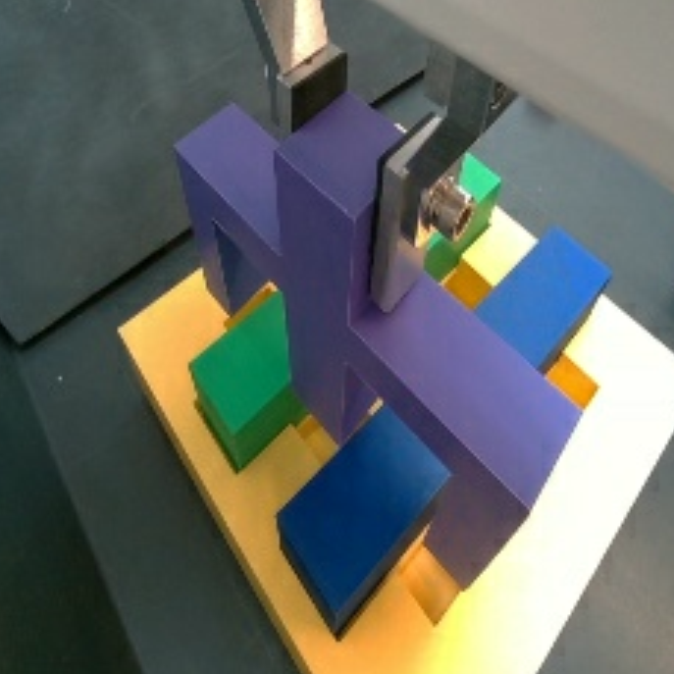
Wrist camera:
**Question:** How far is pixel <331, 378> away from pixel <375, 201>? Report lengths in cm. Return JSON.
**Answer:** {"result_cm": 6.5}

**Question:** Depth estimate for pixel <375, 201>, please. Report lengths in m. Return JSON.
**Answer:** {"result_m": 0.120}

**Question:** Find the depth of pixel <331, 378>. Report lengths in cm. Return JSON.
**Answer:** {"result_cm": 17.2}

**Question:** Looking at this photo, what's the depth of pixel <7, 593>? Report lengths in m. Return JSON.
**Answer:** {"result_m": 0.177}

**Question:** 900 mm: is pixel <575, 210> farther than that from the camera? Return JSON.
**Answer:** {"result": false}

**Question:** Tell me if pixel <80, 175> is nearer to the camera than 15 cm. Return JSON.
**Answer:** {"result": false}

